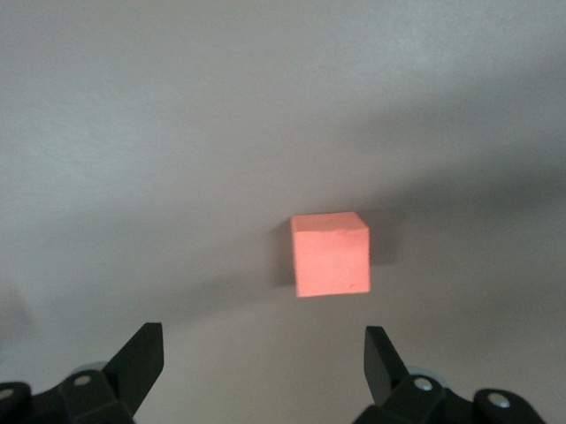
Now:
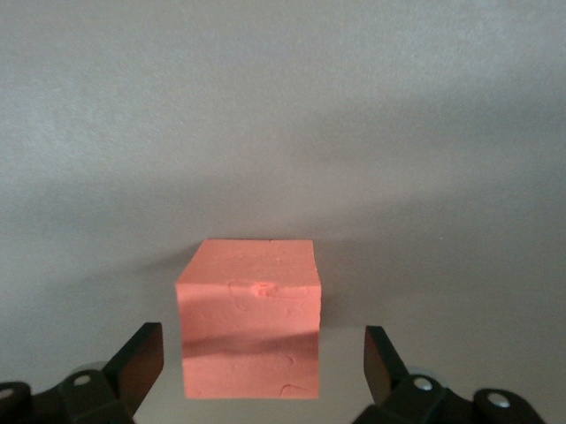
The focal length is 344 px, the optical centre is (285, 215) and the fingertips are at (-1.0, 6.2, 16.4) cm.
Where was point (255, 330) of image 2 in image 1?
[335, 254]
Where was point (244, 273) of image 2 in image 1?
[327, 226]
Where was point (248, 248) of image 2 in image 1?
[321, 217]
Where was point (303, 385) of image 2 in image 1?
[361, 284]
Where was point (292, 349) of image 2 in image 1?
[354, 263]
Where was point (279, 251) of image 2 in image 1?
[339, 217]
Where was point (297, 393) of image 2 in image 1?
[358, 289]
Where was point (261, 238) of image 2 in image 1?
[325, 212]
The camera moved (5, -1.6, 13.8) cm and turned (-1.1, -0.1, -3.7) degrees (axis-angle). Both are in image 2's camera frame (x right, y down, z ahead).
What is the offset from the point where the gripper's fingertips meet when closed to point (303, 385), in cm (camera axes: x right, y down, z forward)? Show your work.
Same point in image 1: (361, 284)
Lens distortion: small
With the camera's turn undone = (361, 284) rotated by (1.1, 0.1, 3.7) degrees = (357, 282)
Shift in y = 282 − 385 = -103 px
Pixels from centre = 282 − 215 = 67 px
Depth = (focal length × move down − pixels from centre × move ahead) / shift = (344 × (-1.6) − 67 × 13.8) / (-103) = (-550.4 − 924.6) / (-103) = -1475 / (-103) = 14.3 cm
Right of the camera = (x − centre x) × depth / focal length = (303 − 285) × 14.3 / 344 = 0.7 cm
Down from the camera = (y − centre y) × depth / focal length = (385 − 215) × 14.3 / 344 = 7.1 cm
From the fingertips = (right, down, depth) − fingertips = (0.7, 7.1, 14.3) − (-1.0, 6.2, 16.4) = (1.7, 0.9, -2.1) cm
Between the fingers? yes
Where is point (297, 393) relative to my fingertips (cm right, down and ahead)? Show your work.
Same point in image 1: (358, 289)
Lens distortion: small
With the camera's turn undone = (358, 289) rotated by (1.1, 0.1, 3.7) degrees = (354, 287)
Shift in y = 287 − 393 = -106 px
Pixels from centre = 287 − 215 = 72 px
Depth = (focal length × move down − pixels from centre × move ahead) / shift = (344 × (-1.6) − 72 × 13.8) / (-106) = (-550.4 − 993.6) / (-106) = -1544 / (-106) = 14.6 cm
Right of the camera = (x − centre x) × depth / focal length = (297 − 285) × 14.6 / 344 = 0.5 cm
Down from the camera = (y − centre y) × depth / focal length = (393 − 215) × 14.6 / 344 = 7.6 cm
From the fingertips = (right, down, depth) − fingertips = (0.5, 7.6, 14.6) − (-1.0, 6.2, 16.4) = (1.5, 1.4, -1.8) cm
Between the fingers? maybe
